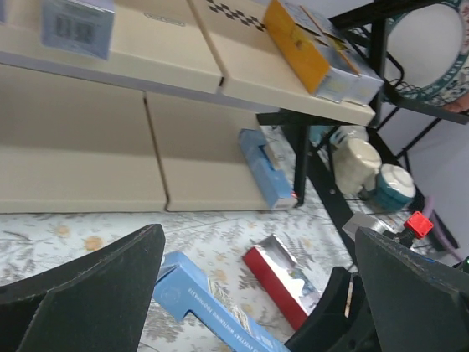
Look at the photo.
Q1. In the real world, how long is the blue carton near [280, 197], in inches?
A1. The length of the blue carton near [280, 197] is about 6.4 in.

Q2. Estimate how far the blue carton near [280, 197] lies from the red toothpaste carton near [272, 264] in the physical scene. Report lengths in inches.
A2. The red toothpaste carton near [272, 264] and the blue carton near [280, 197] are 4.4 in apart.

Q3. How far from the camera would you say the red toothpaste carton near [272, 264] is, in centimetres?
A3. The red toothpaste carton near [272, 264] lies at roughly 45.4 cm from the camera.

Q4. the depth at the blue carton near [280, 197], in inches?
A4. The z-distance from the camera to the blue carton near [280, 197] is 20.4 in.

